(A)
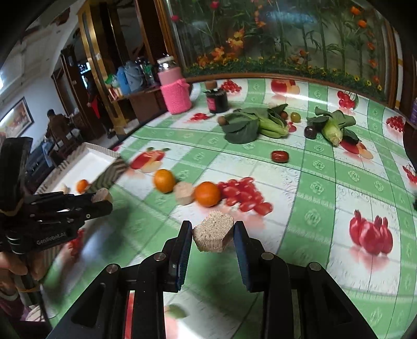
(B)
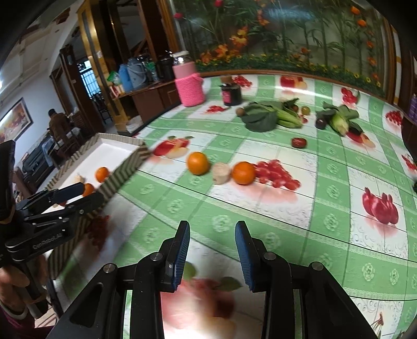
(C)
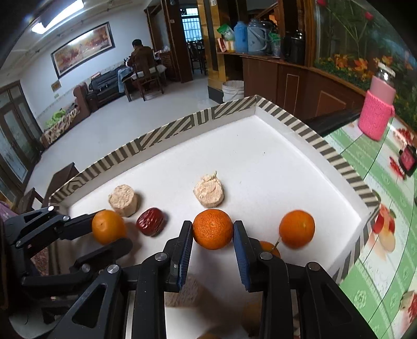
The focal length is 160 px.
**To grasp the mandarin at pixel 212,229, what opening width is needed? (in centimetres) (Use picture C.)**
About 2.9cm, judging by the image.

